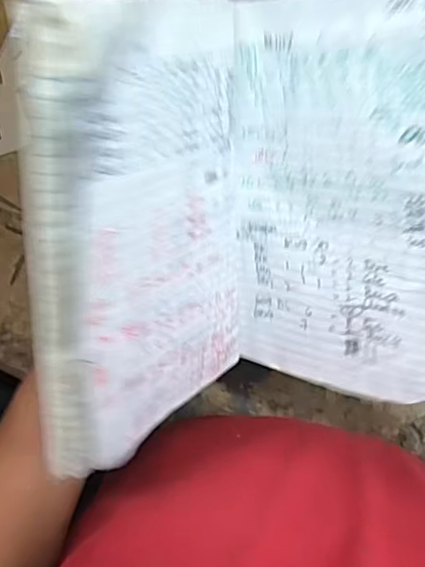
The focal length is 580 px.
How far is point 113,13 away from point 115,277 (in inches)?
3.82

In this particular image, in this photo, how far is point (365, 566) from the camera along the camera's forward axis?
220 mm

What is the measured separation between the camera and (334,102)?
0.856 ft

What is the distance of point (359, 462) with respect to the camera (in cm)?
32.5

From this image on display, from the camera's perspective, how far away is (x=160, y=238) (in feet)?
0.817

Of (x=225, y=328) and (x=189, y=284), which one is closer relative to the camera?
(x=189, y=284)

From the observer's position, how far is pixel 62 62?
0.179 metres

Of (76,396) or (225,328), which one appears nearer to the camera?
(76,396)

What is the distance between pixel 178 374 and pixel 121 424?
0.045 m

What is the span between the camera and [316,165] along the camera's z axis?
0.931 feet

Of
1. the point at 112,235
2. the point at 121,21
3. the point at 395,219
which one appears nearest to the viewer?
the point at 121,21

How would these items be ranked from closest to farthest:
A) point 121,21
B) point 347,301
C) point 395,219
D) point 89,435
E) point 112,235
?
point 121,21 → point 112,235 → point 89,435 → point 395,219 → point 347,301

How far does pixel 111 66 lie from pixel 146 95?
2.3 centimetres

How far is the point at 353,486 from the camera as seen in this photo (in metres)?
0.288

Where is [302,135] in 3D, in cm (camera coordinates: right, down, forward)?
(4.3, -7.0, 28.0)

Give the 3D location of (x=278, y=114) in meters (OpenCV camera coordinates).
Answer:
(0.031, -0.082, 0.284)

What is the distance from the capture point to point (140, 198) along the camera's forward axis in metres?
0.230

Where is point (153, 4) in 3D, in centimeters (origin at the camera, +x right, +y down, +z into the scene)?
(-2.1, -10.0, 20.7)

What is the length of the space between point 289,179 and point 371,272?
6.2 cm

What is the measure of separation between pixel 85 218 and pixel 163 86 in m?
0.060

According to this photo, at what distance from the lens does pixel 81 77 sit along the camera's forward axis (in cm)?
18.4

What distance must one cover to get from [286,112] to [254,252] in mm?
81

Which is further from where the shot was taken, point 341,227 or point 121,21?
point 341,227
